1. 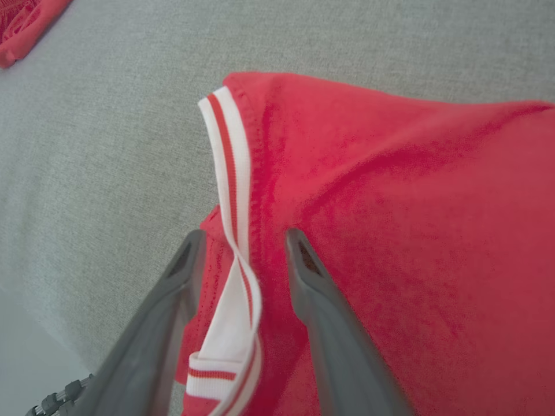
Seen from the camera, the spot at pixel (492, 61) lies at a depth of 132 millimetres.
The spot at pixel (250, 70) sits 174 millimetres from the camera.
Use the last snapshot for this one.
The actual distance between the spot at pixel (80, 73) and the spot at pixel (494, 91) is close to 295 millimetres.
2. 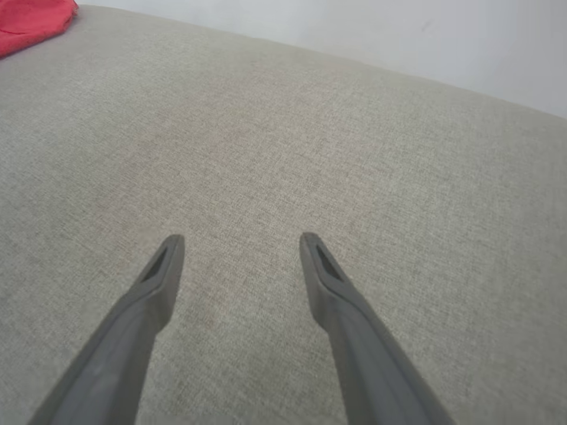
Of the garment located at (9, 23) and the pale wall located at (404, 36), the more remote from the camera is the pale wall.
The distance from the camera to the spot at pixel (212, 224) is 154 millimetres.
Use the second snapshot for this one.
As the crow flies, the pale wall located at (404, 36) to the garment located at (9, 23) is 492 millimetres.
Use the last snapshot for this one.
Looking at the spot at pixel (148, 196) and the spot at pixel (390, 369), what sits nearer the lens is the spot at pixel (390, 369).
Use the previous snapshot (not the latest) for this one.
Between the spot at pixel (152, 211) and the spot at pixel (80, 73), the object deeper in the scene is the spot at pixel (80, 73).
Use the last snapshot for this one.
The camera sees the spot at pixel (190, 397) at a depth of 107 millimetres.
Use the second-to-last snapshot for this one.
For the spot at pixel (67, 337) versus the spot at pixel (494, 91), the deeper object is the spot at pixel (67, 337).
